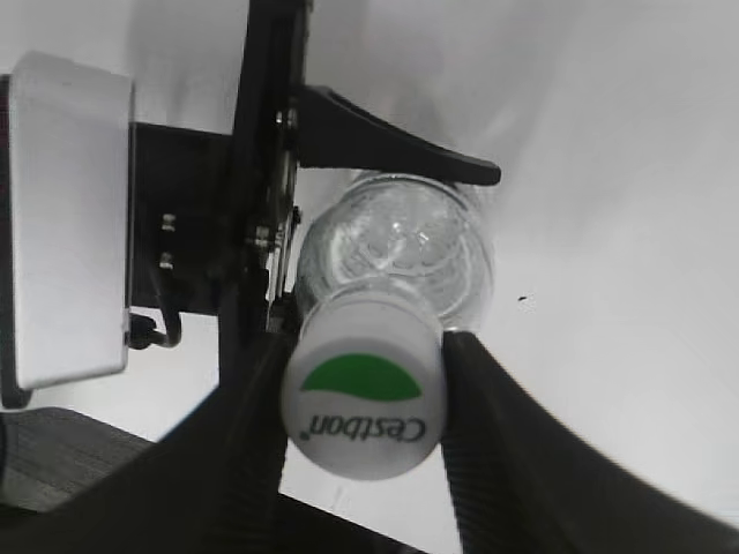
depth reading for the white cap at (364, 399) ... 10 cm
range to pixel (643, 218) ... 25 cm
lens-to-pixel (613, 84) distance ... 24 cm
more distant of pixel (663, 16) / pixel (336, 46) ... Pixel (336, 46)
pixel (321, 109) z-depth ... 18 cm
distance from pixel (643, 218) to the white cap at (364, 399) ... 20 cm
